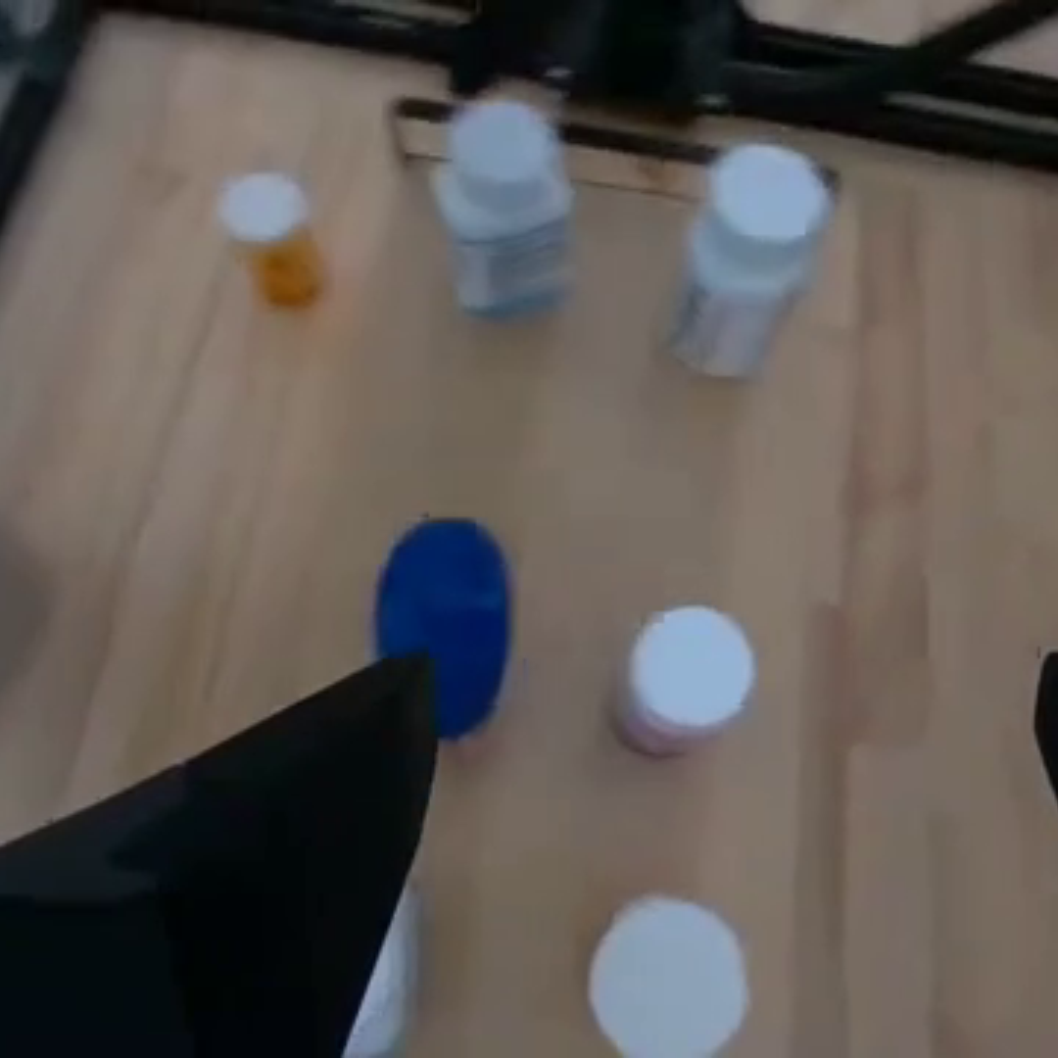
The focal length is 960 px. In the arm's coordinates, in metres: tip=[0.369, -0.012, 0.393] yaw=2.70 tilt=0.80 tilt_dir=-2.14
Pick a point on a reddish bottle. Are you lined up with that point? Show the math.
Reddish bottle: pixel (686, 677)
Going straight down, the gripper lands at: (610, 899)
Offset right in the picture: about 0.017 m
Offset up in the picture: about 0.058 m
Picture right, in the arm's axes = (cos(yaw), sin(yaw)) = (cos(2.70), sin(2.70)) = (-0.904, 0.427)
Picture up, in the arm's axes = (-sin(yaw), cos(yaw)) = (-0.427, -0.904)
Move = offset right * picture right + offset up * picture up = 0.017 * (-0.904, 0.427) + 0.058 * (-0.427, -0.904) = (-0.040, -0.045) m
Target = tip + move = (0.369, -0.012) + (-0.040, -0.045) = (0.329, -0.057) m
Length of the move = sqrt((-0.040)^2 + (-0.045)^2) = 0.060 m
Lined up (within 0.02 m)? 0.060 >= 0.02, so no
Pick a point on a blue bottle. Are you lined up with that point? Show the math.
Blue bottle: pixel (442, 612)
Going straight down, the gripper lands at: (610, 899)
Offset right in the picture: about -0.056 m
Offset up in the picture: about 0.070 m
Picture right, in the arm's axes = (cos(yaw), sin(yaw)) = (cos(2.70), sin(2.70)) = (-0.904, 0.427)
Picture up, in the arm's axes = (-sin(yaw), cos(yaw)) = (-0.427, -0.904)
Move = offset right * picture right + offset up * picture up = -0.056 * (-0.904, 0.427) + 0.070 * (-0.427, -0.904) = (0.021, -0.087) m
Target = tip + move = (0.369, -0.012) + (0.021, -0.087) = (0.390, -0.099) m
Length of the move = sqrt(0.021^2 + (-0.087)^2) = 0.089 m
Lined up (within 0.02 m)? 0.089 >= 0.02, so no
